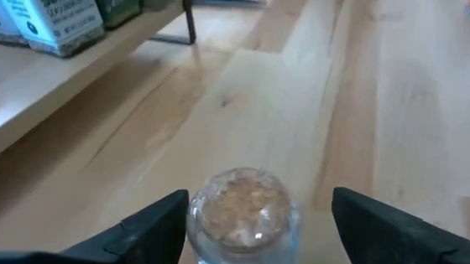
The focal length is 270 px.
**Question:** If someone looks at this photo as it is, which side, right or left, should they search for the shelf board at <22, 82>?
**Answer:** Left

**Question:** If the photo were rotated 180 degrees, which side would the shelf board at <22, 82> end up on, right or left?
**Answer:** Right

